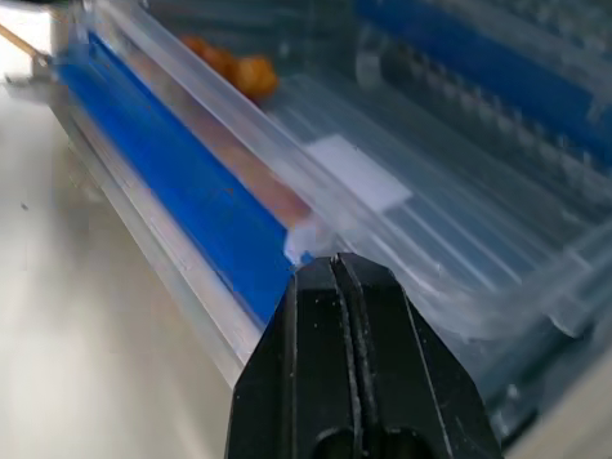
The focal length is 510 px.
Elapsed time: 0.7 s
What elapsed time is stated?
The stated elapsed time is 0.7 s.
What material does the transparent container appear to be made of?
The container appears to be made of clear plastic.
Report the depth value at pixel (384, 145). Report lengths in cm. Just the number.
27.6
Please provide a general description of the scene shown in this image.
A black gripper points toward a clear container with blue strips along two of its sides. Inside the container are some orange items and a white rectangular piece, and a pale, smooth surface lies to the left. The view is tilted and somewhat blurry.
Along the viewing direction, how far away is the blue clip located at (182, 192)? Report lengths in cm. Just the number.
15.3
As seen in the photo, which lies farther from the camera: pixel (165, 204) or pixel (12, 148)?
pixel (12, 148)
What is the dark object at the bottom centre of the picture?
A black robotic gripper
